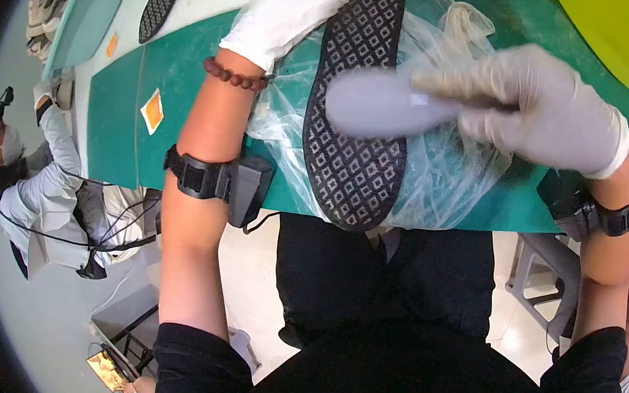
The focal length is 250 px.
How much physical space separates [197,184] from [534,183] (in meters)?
0.317

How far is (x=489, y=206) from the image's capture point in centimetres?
18.9

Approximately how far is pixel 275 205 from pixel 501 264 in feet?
3.479

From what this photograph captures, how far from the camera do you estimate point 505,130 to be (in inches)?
4.73

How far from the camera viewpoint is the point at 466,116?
0.464 ft

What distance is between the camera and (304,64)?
0.209 m

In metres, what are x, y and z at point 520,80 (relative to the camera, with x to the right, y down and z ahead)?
(0.111, -0.063, 0.090)

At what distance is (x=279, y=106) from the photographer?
22.7cm

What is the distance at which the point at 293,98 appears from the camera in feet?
0.723

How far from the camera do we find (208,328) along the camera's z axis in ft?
0.660

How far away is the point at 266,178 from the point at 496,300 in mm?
1215

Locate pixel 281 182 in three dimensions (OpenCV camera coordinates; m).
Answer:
(-0.033, -0.014, 0.245)

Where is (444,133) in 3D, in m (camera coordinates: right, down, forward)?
(0.110, -0.053, 0.186)

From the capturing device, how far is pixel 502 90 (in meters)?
0.105

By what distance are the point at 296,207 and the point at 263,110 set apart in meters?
0.100

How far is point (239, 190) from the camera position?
0.716ft
